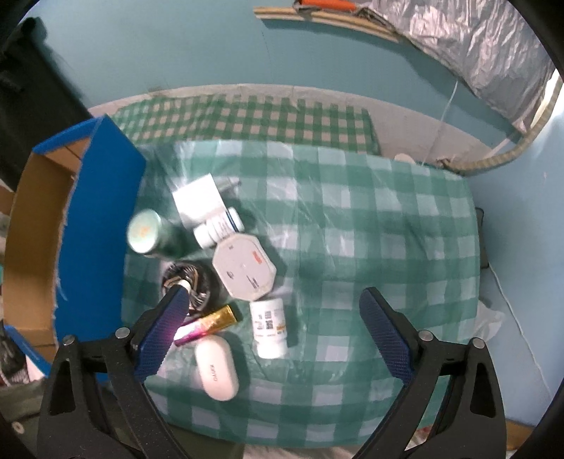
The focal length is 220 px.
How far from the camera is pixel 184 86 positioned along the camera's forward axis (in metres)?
0.69

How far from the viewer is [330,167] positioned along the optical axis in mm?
256

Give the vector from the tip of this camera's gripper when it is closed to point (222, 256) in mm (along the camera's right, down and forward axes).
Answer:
(-52, -8, 81)

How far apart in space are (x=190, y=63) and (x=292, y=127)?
0.45m

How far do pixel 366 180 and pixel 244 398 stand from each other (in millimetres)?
296

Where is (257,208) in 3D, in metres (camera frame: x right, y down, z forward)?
(-0.017, -0.023, 0.245)

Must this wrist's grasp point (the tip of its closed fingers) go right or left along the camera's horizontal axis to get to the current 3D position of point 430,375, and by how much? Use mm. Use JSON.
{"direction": "right", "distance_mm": 50}

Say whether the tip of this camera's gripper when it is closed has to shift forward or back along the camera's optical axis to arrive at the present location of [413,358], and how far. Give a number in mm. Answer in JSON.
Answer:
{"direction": "back", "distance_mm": 73}

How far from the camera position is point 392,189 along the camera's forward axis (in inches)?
9.65

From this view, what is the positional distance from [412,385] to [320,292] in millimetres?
177

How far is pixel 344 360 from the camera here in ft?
0.64

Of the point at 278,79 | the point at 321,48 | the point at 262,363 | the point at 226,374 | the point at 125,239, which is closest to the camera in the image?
the point at 226,374

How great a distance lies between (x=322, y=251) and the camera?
0.23 meters

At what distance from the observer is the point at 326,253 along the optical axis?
0.23 meters

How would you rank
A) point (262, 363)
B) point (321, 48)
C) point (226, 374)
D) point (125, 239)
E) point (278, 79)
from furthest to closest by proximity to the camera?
1. point (278, 79)
2. point (321, 48)
3. point (125, 239)
4. point (262, 363)
5. point (226, 374)

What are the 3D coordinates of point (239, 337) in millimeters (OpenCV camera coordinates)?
(-36, 114, 207)

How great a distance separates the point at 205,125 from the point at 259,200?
1.874ft

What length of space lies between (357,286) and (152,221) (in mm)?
217

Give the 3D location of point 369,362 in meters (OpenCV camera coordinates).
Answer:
(0.107, 0.149, 0.192)

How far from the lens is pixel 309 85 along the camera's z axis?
64.3cm

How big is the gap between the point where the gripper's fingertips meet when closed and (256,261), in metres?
0.08

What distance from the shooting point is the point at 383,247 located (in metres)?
0.23

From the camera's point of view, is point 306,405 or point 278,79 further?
point 278,79

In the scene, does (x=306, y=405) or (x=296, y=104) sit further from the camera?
(x=296, y=104)

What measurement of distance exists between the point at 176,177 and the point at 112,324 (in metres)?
0.21

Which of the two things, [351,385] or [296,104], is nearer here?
[351,385]

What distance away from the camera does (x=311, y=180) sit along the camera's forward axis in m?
0.25
